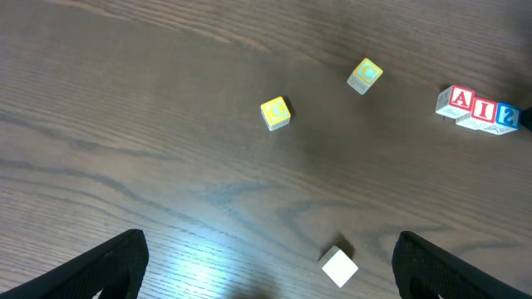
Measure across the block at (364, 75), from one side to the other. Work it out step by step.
True span ~ 2.9 cm
Edge pixels: (355, 68), (372, 83)
Apparent span = sqrt((372 - 355)**2 + (83 - 68)**2) = 23 px
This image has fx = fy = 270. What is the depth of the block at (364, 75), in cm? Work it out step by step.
Distance = focal length * true span / apparent span = 270 * 2.9 / 23 = 34.0 cm
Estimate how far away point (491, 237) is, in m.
0.340
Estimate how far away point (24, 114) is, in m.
0.371
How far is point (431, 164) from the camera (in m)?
0.358
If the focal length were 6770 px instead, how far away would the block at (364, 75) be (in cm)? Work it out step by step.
Distance = focal length * true span / apparent span = 6770 * 2.9 / 23 = 853.6 cm
